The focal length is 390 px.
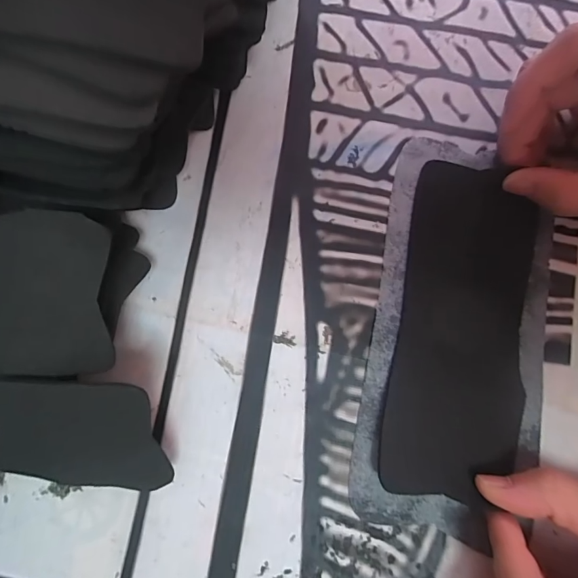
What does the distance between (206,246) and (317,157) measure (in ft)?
0.300

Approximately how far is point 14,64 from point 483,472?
10.88 inches

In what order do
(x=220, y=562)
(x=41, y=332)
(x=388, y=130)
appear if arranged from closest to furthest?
(x=41, y=332)
(x=220, y=562)
(x=388, y=130)

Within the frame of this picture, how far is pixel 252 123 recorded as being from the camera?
0.258m

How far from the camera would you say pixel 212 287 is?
0.234m

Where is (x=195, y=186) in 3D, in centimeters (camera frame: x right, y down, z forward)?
(-6.0, -6.6, 24.9)

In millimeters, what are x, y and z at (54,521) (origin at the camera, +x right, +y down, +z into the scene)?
(-127, 126, 211)

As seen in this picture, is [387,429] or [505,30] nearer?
[387,429]

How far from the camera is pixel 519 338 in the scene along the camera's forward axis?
22.6 centimetres

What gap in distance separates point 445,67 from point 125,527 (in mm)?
344

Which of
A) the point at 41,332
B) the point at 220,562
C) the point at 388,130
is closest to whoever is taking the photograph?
the point at 41,332

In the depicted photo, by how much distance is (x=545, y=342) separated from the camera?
0.745ft

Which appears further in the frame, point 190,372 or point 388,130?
point 388,130

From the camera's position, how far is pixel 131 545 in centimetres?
20.9

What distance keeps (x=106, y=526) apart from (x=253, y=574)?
3.26 inches

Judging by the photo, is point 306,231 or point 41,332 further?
point 306,231

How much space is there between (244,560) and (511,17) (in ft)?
1.259

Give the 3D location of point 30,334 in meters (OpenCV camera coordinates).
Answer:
(-0.116, 0.020, 0.175)

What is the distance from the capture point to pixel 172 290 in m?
0.234

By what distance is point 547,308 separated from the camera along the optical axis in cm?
23.1

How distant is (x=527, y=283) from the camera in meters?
0.233

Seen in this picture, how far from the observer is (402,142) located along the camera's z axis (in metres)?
0.252

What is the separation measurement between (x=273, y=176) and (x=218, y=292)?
8.2cm
